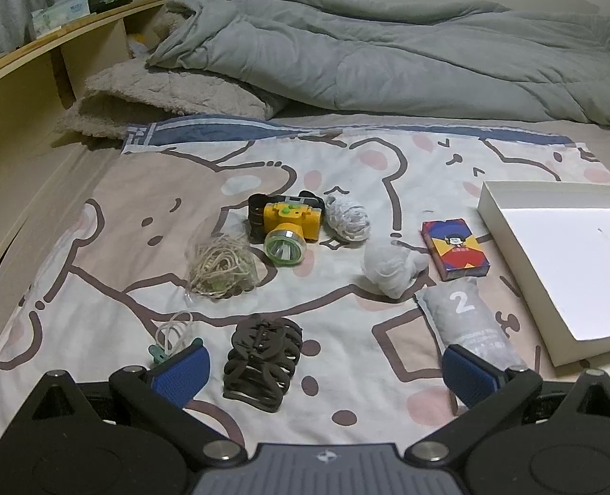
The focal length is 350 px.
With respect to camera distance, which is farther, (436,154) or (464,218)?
(436,154)

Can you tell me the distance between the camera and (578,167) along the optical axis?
54.0 centimetres

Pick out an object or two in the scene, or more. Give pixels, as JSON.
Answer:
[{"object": "thin cord", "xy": [171, 341]}]

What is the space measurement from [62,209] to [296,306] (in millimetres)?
496

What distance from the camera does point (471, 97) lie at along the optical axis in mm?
705

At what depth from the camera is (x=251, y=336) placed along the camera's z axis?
302 mm

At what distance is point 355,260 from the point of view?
0.42 metres

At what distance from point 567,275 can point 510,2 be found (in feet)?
3.95

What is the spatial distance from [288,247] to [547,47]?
97.7 centimetres

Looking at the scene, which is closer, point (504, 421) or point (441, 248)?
point (504, 421)

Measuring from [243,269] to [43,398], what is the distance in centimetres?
32.2

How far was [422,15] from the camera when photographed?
86.6 centimetres

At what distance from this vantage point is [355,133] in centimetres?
59.5

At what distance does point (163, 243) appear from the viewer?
44.7 cm

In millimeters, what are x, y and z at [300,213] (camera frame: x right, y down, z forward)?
(-6, -41, 433)

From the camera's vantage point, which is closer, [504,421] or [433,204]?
[504,421]

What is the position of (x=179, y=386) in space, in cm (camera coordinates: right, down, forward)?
(-4.4, 4.8, 11.1)

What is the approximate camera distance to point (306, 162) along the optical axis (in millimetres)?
577
